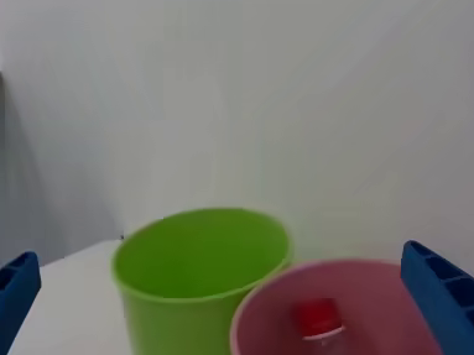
From the camera's view, does the green bin at (x=201, y=277) sit to the right or to the left of the red cap at (x=321, y=316)? Answer: left
Is the red cap at (x=321, y=316) over 1.7 centimeters across? (yes/no) Answer: yes
